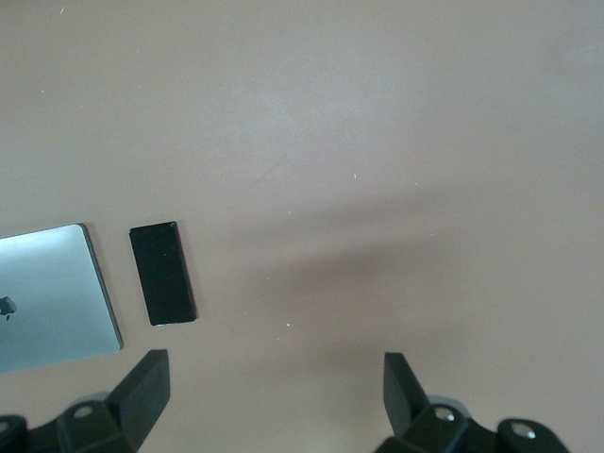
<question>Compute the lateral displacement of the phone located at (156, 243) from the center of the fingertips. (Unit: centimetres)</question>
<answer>Best guess: 20.9 cm to the left.</answer>
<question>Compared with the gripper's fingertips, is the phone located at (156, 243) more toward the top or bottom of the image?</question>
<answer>The phone located at (156, 243) is nearer the top of the image than the gripper's fingertips.</answer>
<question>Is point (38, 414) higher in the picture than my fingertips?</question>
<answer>No.</answer>
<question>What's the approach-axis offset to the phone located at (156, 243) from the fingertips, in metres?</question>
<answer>It's 0.388 m.</answer>
